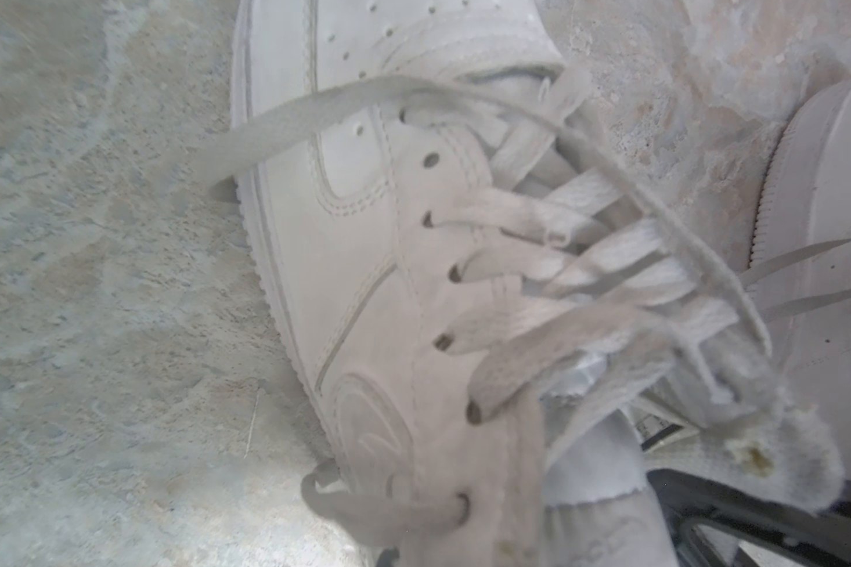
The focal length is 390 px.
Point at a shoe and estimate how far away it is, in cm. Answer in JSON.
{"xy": [400, 268], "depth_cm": 9.2}
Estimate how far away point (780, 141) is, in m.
0.230
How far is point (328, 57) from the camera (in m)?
0.117
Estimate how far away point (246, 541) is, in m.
0.134
